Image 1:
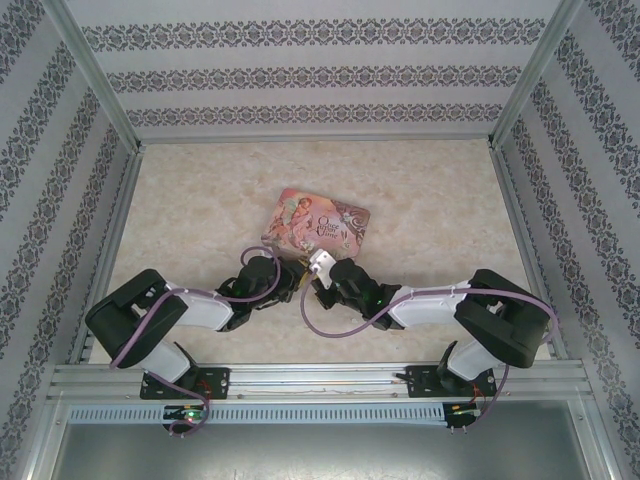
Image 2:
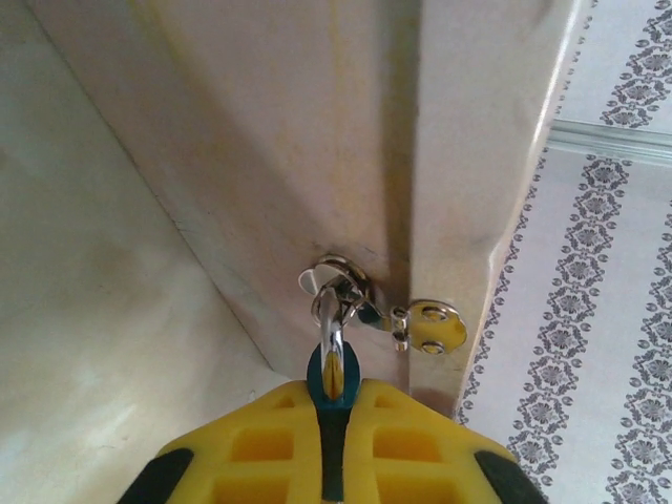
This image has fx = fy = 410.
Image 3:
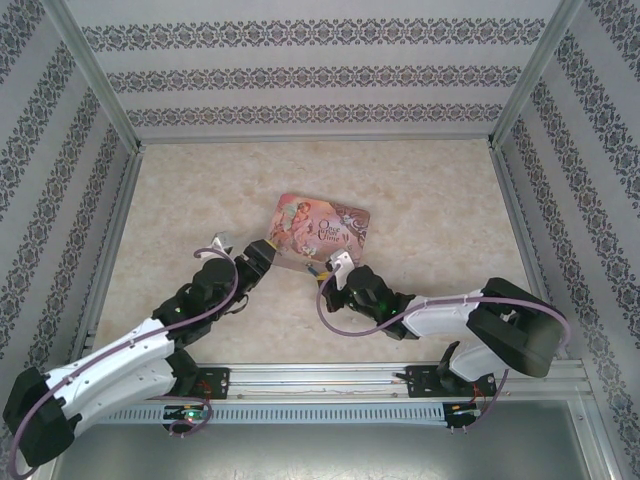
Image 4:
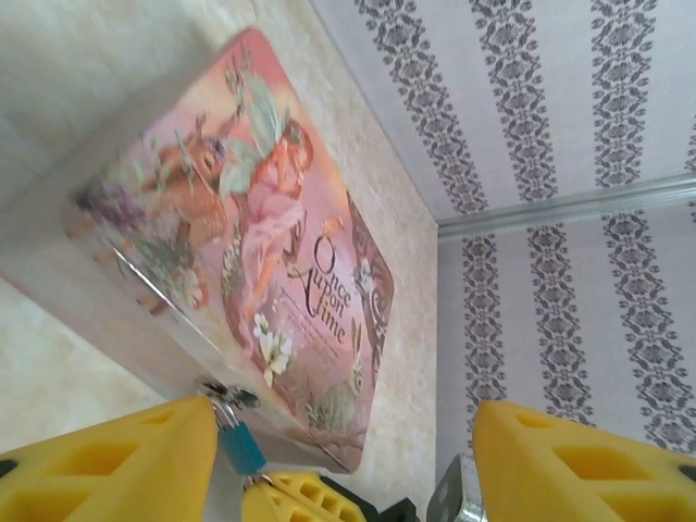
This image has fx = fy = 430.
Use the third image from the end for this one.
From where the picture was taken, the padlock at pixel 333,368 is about 8 cm away.
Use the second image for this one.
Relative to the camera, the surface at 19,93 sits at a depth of 7 cm.
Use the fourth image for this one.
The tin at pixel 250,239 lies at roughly 22 cm from the camera.
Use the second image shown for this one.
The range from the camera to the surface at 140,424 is 13 cm.
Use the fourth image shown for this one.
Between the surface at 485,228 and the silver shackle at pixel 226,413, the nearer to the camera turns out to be the silver shackle at pixel 226,413.
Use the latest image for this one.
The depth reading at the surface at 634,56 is 58 cm.
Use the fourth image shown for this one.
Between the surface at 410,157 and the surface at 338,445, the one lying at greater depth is the surface at 410,157.
